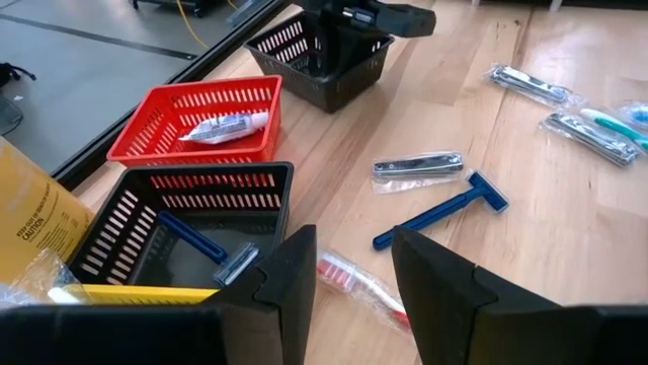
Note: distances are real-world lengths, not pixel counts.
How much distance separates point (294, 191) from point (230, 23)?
8.696ft

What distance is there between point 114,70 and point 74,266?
261.9 cm

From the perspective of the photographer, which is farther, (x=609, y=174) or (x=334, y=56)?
(x=334, y=56)

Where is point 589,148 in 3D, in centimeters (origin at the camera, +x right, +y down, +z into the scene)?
(24.6, -3.5, 30.3)

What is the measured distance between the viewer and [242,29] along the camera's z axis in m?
0.517

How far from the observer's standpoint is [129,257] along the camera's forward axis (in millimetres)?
276

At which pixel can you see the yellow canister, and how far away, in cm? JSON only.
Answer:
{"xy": [36, 219], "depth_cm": 23.3}

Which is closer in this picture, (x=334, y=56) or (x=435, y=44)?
(x=334, y=56)

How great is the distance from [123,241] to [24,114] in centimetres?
262.0

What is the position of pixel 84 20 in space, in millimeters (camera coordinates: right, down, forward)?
(-2220, -1511, 2975)

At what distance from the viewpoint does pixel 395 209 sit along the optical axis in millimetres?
289

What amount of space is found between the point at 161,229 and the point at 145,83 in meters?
2.245

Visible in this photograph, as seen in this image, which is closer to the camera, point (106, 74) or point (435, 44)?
point (435, 44)

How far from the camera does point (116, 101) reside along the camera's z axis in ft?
6.755

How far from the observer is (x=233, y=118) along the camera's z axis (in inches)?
13.96

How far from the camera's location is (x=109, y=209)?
0.877 ft

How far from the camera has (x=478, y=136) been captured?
1.088ft

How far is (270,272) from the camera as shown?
7.3 centimetres
